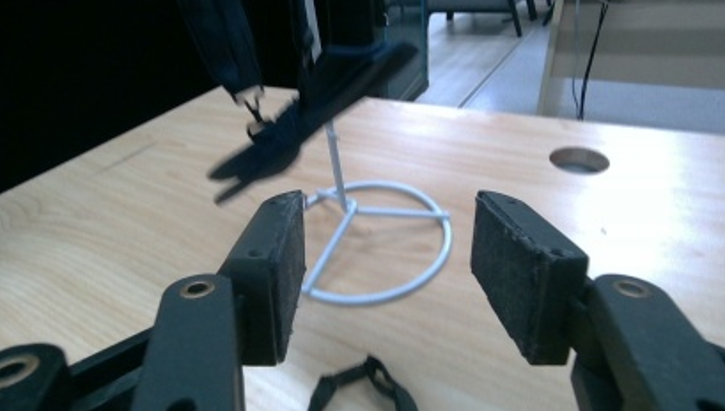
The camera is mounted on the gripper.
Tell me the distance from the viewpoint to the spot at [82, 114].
821 mm.
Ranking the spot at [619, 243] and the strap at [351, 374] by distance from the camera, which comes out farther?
The spot at [619, 243].
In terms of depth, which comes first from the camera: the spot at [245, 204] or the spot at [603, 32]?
The spot at [245, 204].
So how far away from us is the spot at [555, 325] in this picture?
74 mm.
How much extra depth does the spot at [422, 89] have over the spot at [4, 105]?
1385 mm.
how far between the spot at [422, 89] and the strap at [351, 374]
2038 mm.
